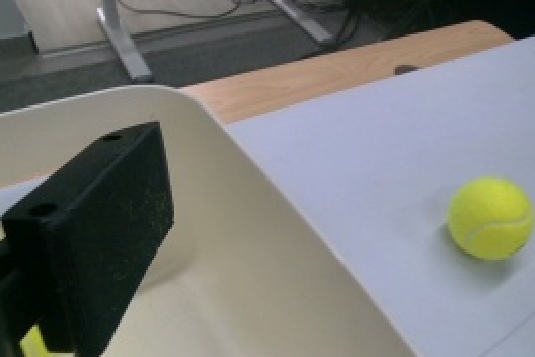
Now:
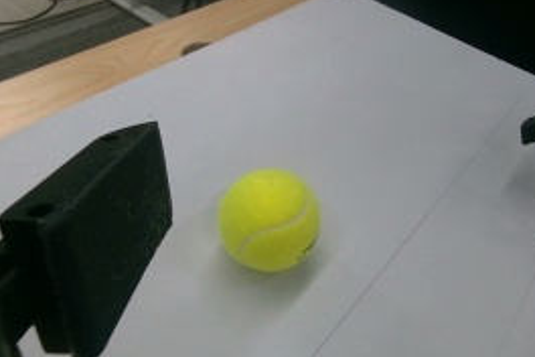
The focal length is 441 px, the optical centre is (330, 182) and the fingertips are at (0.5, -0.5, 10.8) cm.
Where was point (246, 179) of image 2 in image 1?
[483, 181]
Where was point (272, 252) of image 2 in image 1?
[498, 242]
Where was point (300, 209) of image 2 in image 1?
[526, 214]
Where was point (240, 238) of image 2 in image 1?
[474, 226]
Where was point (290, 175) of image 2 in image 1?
[516, 185]
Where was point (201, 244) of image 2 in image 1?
[423, 226]
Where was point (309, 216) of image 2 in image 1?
[530, 220]
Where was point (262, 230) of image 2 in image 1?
[495, 223]
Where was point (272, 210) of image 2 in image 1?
[506, 209]
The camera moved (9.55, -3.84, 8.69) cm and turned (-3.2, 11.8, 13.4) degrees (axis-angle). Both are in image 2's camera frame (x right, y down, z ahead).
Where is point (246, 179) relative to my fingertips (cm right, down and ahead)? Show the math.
In image 1: (483, 181)
Lens distortion: small
Without the rotation = (483, 181) rotated by (3.2, -11.8, -13.4) degrees = (381, 133)
Parallax in x = 381 - 246 = 135 px
Pixels from centre = 381 - 330 = 51 px
Depth = (focal length * move right - pixels from centre * move ahead) / parallax = (441 * 9.55 - 51 * 8.69) / 135 = (4211.55 - 443.19) / 135 = 3768.36 / 135 = 27.9 cm
Right of the camera = (x - centre x) * depth / focal length = (246 - 330) * 27.9 / 441 = -5.3 cm
Down from the camera = (y - centre y) * depth / focal length = (179 - 182) * 27.9 / 441 = -0.2 cm
Offset = (right, down, depth) - fingertips = (-5.3, -0.2, 27.9) - (0.5, -0.5, 10.8) = (-5.8, 0.3, 17.1) cm
Is that point where the fingertips would close? no
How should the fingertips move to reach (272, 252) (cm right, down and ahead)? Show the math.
In image 1: (498, 242)
Lens distortion: small
Without the rotation = (498, 242) rotated by (3.2, -11.8, -13.4) degrees = (406, 187)
Parallax in x = 406 - 272 = 134 px
Pixels from centre = 406 - 330 = 76 px
Depth = (focal length * move right - pixels from centre * move ahead) / parallax = (441 * 9.55 - 76 * 8.69) / 134 = (4211.55 - 660.44) / 134 = 3551.11 / 134 = 26.5 cm
Right of the camera = (x - centre x) * depth / focal length = (272 - 330) * 26.5 / 441 = -3.5 cm
Down from the camera = (y - centre y) * depth / focal length = (252 - 182) * 26.5 / 441 = 4.2 cm
Offset = (right, down, depth) - fingertips = (-3.5, 4.2, 26.5) - (0.5, -0.5, 10.8) = (-4.0, 4.7, 15.7) cm
Is that point where the fingertips would close? no
